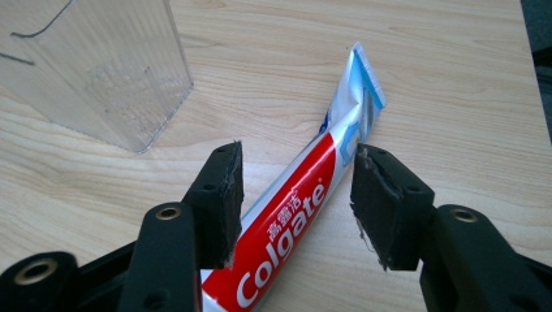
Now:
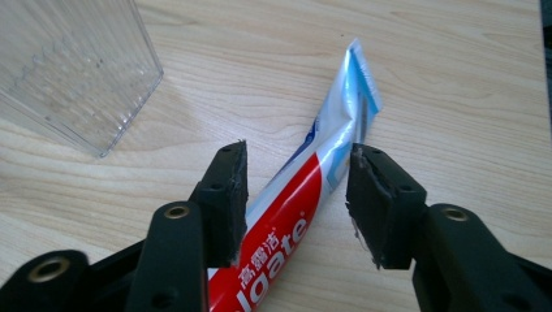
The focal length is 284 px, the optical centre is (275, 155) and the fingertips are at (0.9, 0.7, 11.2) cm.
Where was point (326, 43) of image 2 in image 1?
[333, 55]
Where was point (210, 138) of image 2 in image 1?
[235, 134]
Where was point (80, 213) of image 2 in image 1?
[124, 199]
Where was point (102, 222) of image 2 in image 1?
[143, 206]
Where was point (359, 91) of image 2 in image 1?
[364, 86]
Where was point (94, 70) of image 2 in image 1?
[135, 85]
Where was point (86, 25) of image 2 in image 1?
[129, 50]
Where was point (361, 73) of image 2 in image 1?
[364, 71]
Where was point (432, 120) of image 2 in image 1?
[433, 112]
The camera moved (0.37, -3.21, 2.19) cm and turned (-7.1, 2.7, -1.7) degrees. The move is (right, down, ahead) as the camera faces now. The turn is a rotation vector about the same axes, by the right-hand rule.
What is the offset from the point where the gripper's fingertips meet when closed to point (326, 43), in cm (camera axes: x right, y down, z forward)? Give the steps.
Same point in image 1: (333, 55)
Lens distortion: small
Corrected for the turn = (333, 55) rotated by (7.1, -2.7, 1.7) degrees = (325, 16)
Parallax in y = 16 - 43 = -27 px
Pixels from centre = 16 - 155 = -139 px
Depth = (focal length · move down - pixels from centre · move ahead) / parallax = (284 · (-3.21) - (-139) · 2.19) / (-27) = (-911.64 - (-304.41)) / (-27) = -607.23 / (-27) = 22.5 cm
Right of the camera = (x - centre x) · depth / focal length = (326 - 275) · 22.5 / 284 = 4.0 cm
Down from the camera = (y - centre y) · depth / focal length = (43 - 155) · 22.5 / 284 = -8.9 cm
Offset = (right, down, depth) - fingertips = (4.0, -8.9, 22.5) - (0.9, 0.7, 11.2) = (3.1, -9.6, 11.3) cm
If I closed now, would that point be between the fingertips? no
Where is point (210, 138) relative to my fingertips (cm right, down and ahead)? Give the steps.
Same point in image 1: (235, 134)
Lens distortion: small
Corrected for the turn = (235, 134) rotated by (7.1, -2.7, 1.7) degrees = (222, 96)
Parallax in y = 96 - 138 = -42 px
Pixels from centre = 96 - 155 = -59 px
Depth = (focal length · move down - pixels from centre · move ahead) / parallax = (284 · (-3.21) - (-59) · 2.19) / (-42) = (-911.64 - (-129.21)) / (-42) = -782.43 / (-42) = 18.6 cm
Right of the camera = (x - centre x) · depth / focal length = (210 - 275) · 18.6 / 284 = -4.3 cm
Down from the camera = (y - centre y) · depth / focal length = (138 - 155) · 18.6 / 284 = -1.1 cm
Offset = (right, down, depth) - fingertips = (-4.3, -1.1, 18.6) - (0.9, 0.7, 11.2) = (-5.2, -1.8, 7.4) cm
If I closed now, would that point be between the fingertips? no
